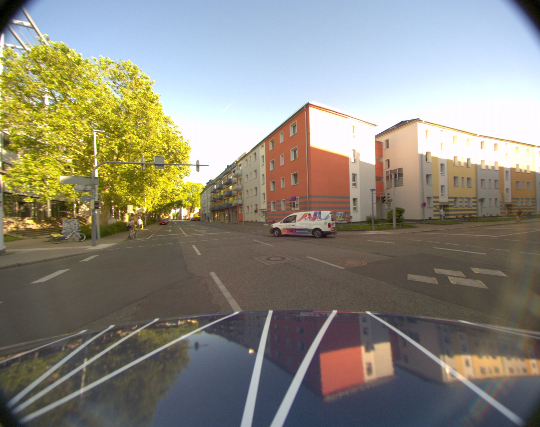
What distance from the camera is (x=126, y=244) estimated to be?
13.3 metres

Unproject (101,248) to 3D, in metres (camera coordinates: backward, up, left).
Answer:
(-11.65, -2.04, 10.44)

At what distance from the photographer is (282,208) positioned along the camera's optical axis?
86.1ft

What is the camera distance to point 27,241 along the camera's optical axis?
14.7m

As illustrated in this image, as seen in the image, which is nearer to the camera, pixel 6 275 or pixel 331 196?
pixel 6 275

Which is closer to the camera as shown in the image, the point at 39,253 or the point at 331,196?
the point at 39,253

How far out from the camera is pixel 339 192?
66.0 ft

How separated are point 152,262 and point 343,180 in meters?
18.9

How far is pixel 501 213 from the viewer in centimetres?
2911

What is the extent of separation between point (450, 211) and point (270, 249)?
28.0 metres

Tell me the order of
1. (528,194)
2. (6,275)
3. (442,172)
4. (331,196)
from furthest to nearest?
1. (528,194)
2. (442,172)
3. (331,196)
4. (6,275)

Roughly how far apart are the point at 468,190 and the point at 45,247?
4428 centimetres

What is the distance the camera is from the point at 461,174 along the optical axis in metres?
25.6

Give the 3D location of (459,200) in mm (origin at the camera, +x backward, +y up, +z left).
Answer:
(-25432, 2093, -25265)

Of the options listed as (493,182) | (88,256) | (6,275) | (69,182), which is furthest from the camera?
(493,182)

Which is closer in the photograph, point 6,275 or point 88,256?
point 6,275

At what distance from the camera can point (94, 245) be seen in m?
11.8

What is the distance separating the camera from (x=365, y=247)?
9.10 metres

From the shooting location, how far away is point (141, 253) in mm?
9558

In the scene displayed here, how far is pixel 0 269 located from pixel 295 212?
741 inches

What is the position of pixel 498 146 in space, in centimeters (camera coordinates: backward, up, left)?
(-2894, 1045, -3476)

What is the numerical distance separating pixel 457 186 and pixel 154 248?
1397 inches

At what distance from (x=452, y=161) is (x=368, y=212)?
14234mm
